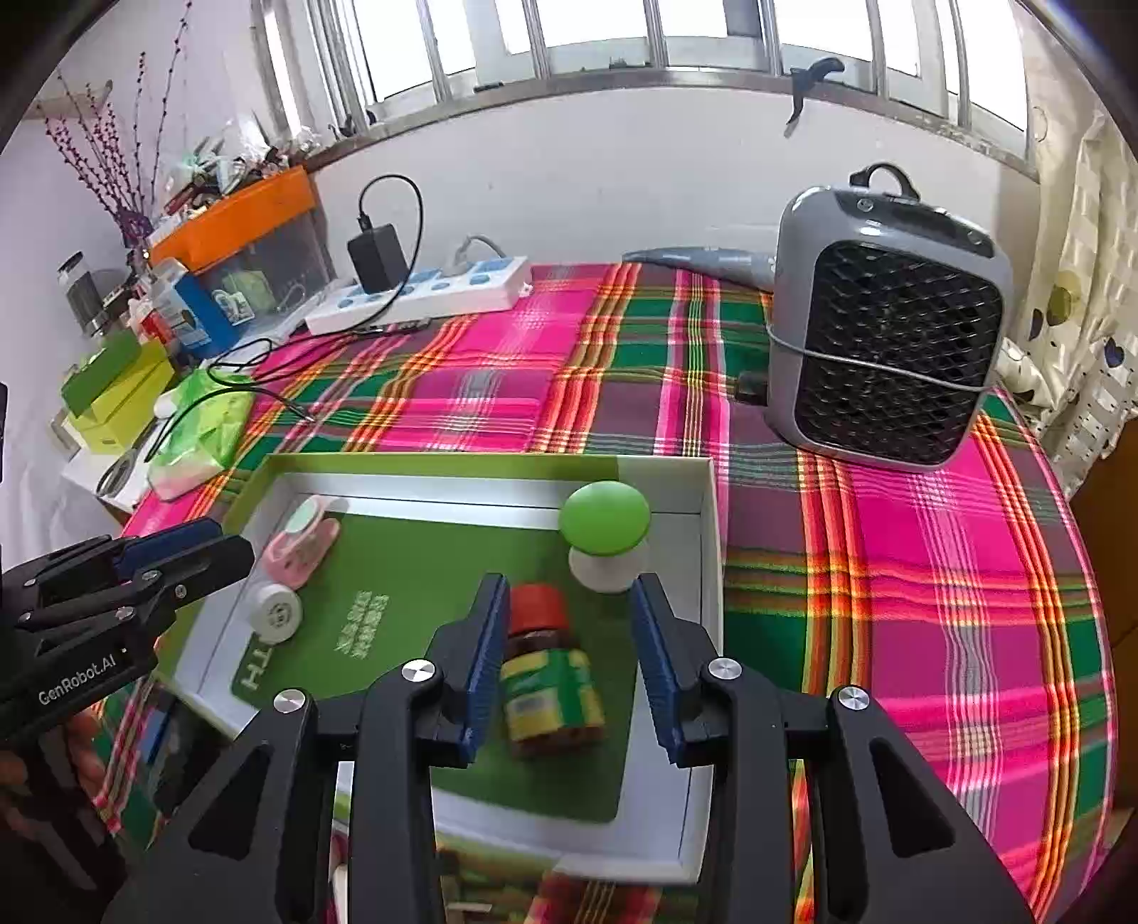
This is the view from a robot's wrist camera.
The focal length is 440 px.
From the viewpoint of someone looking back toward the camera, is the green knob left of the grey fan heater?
no
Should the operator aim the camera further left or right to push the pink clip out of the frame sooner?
right
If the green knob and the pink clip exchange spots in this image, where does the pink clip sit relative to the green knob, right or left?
right
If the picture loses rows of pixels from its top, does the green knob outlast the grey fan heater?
yes
